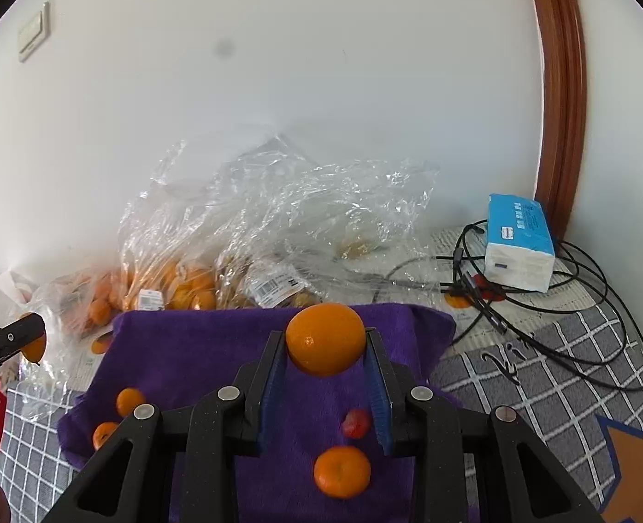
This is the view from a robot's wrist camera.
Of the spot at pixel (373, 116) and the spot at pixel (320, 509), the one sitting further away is the spot at pixel (373, 116).
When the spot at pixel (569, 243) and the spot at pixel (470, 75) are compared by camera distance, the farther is the spot at pixel (569, 243).
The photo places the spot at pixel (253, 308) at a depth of 280 millimeters.
